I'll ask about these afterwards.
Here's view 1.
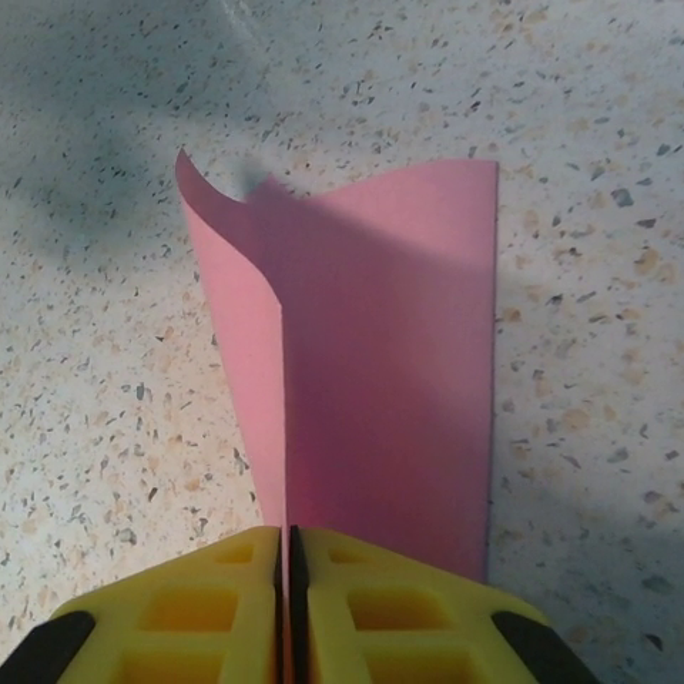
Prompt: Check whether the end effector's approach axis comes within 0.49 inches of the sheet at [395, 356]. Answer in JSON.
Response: {"estimate": false}

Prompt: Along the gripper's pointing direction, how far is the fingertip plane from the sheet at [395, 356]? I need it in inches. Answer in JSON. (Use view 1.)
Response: {"estimate_in": 1.6}

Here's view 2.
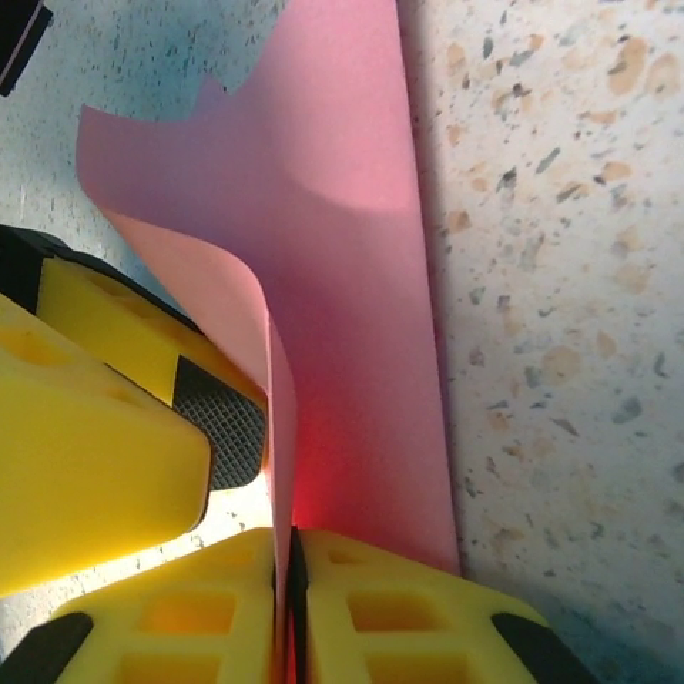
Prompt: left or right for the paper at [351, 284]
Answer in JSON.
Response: {"estimate": "right"}

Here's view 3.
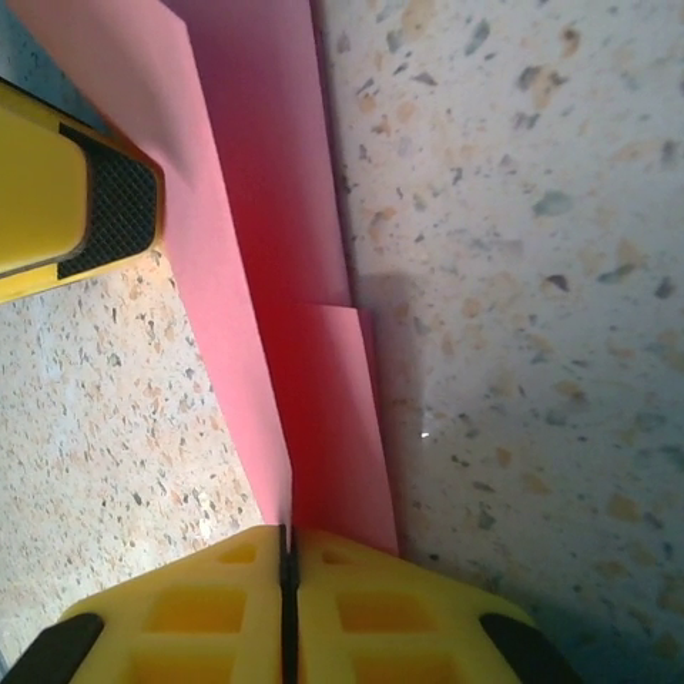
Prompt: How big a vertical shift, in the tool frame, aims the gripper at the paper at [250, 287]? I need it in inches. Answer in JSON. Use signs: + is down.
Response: {"down_in": -1.7}

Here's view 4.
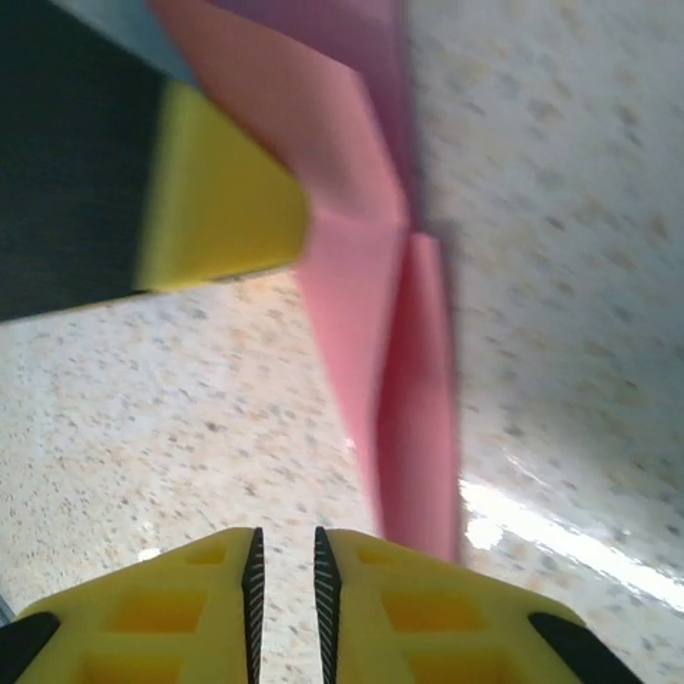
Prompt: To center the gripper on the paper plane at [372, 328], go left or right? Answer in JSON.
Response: {"estimate": "right"}

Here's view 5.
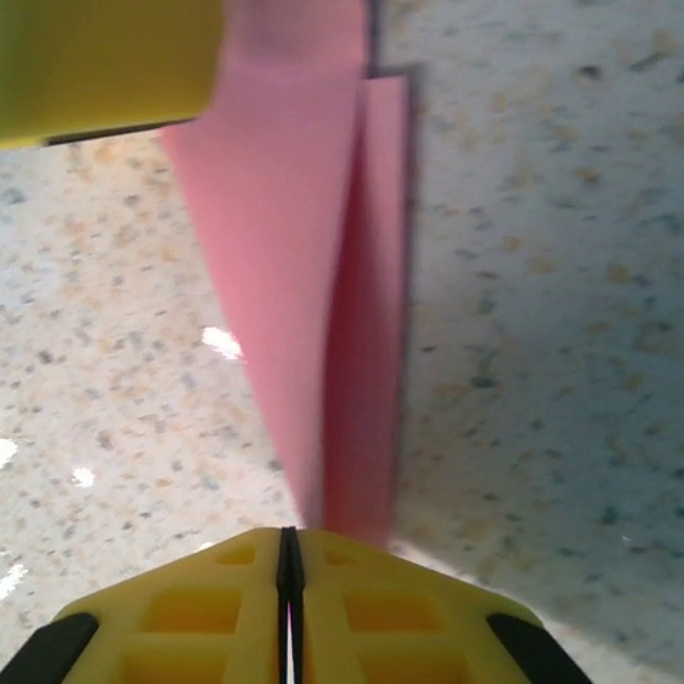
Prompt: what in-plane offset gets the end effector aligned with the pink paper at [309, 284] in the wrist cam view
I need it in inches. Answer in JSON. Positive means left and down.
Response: {"left_in": -0.1, "down_in": -1.6}

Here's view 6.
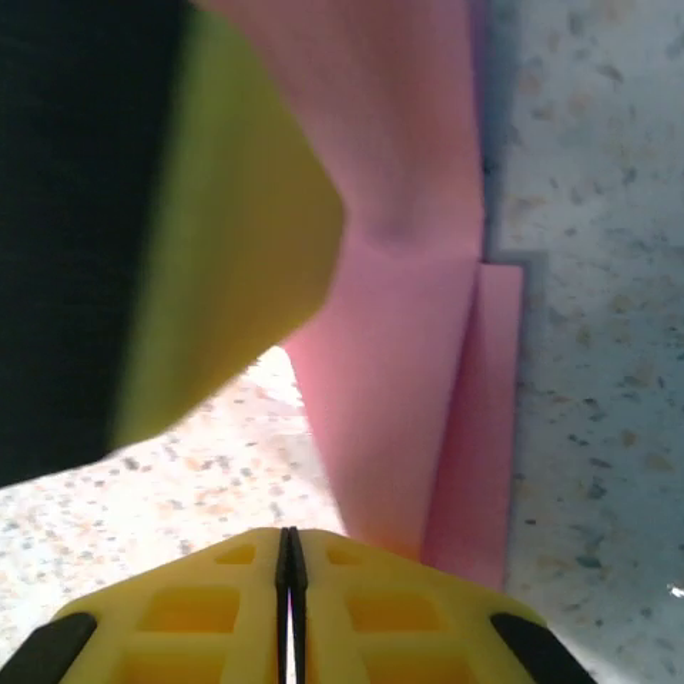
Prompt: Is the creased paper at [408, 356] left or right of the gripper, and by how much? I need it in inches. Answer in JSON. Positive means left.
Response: {"left_in": -0.7}

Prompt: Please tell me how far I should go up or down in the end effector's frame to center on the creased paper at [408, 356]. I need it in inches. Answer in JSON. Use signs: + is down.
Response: {"down_in": -1.2}

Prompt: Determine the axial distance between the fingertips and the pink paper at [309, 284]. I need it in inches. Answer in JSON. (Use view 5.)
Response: {"estimate_in": 0.7}

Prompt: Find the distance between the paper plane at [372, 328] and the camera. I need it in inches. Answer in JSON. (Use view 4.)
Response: {"estimate_in": 5.1}

